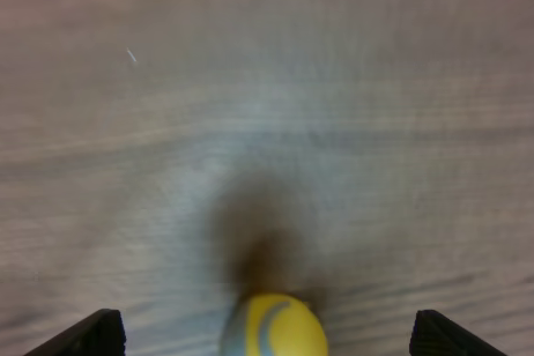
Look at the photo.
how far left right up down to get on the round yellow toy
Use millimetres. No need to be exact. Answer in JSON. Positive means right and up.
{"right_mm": 5, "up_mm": -63}
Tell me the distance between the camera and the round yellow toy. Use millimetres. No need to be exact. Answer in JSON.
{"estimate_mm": 174}
